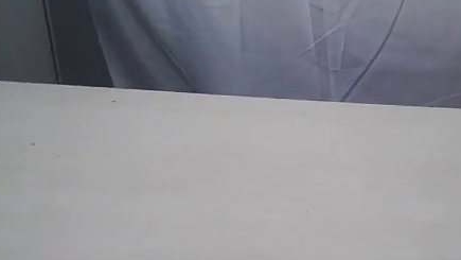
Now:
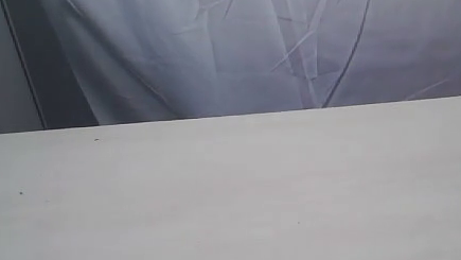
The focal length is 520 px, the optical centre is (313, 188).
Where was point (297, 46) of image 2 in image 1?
[324, 36]
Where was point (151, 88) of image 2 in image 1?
[172, 58]
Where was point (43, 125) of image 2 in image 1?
[58, 79]
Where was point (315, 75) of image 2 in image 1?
[337, 68]
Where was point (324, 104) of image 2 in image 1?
[343, 98]
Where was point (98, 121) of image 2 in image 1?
[113, 83]
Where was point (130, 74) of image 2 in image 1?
[154, 41]
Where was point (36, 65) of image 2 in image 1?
[61, 18]
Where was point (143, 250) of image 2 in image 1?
[151, 217]
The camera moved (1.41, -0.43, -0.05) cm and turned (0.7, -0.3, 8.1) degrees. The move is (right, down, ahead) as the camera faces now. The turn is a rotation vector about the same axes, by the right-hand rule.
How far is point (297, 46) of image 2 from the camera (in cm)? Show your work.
In image 1: (324, 36)
Lens distortion: small
Without the rotation = (324, 36) rotated by (-0.7, 0.3, -8.1) degrees = (306, 43)
Parallax in x = 306 − 297 = 9 px, too small to triangulate
Depth ≈ 79.6 cm
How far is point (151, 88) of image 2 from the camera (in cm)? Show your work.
In image 1: (172, 58)
Lens distortion: small
Without the rotation = (172, 58) rotated by (-0.7, 0.3, -8.1) degrees = (159, 86)
Parallax in x = 159 − 151 = 8 px, too small to triangulate
Depth ≈ 87.0 cm
